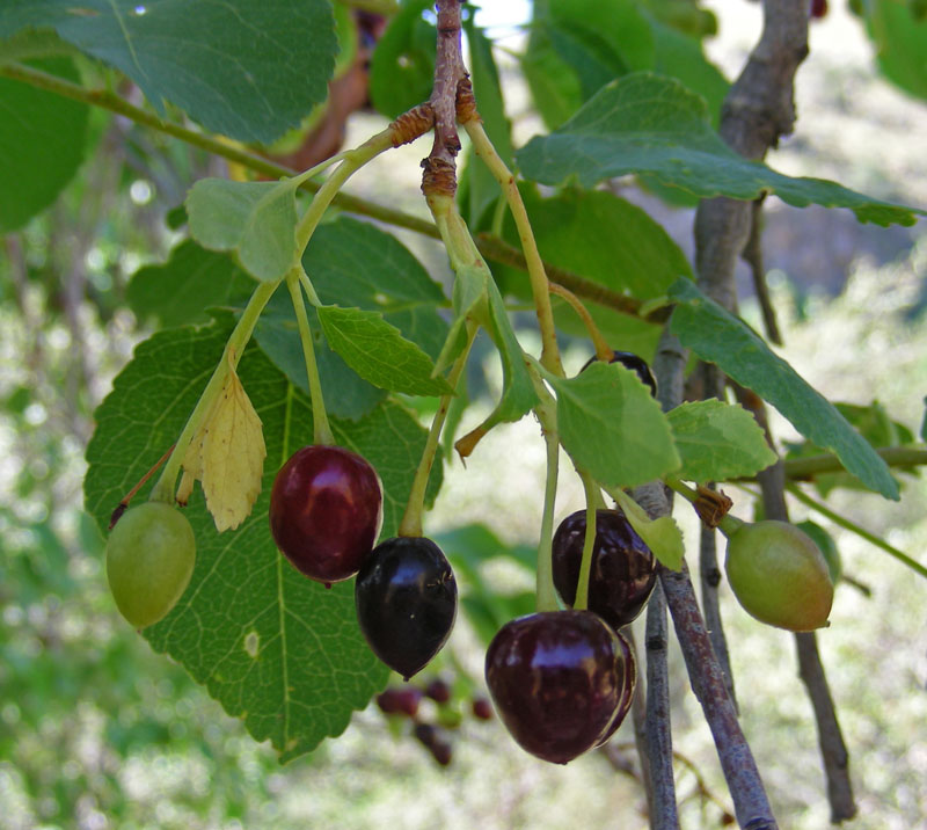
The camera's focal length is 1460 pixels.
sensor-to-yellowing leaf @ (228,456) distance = 9 cm
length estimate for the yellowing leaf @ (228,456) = 1 cm
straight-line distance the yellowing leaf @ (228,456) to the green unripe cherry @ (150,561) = 1 cm
